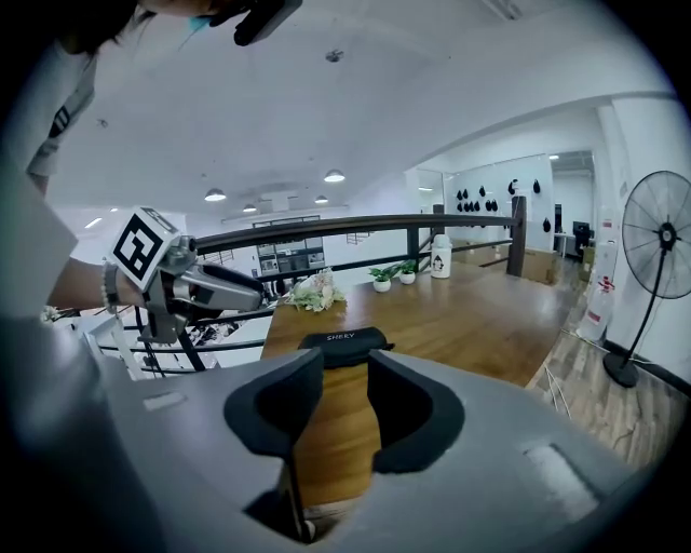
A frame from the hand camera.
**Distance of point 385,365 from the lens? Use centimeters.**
~8 centimeters

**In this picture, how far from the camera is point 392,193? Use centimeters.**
~366 centimeters

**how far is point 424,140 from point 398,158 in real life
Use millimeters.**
~717 millimeters

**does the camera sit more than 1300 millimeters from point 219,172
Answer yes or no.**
yes

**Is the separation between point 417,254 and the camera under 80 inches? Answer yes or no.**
yes

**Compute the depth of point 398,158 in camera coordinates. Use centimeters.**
~272 centimeters

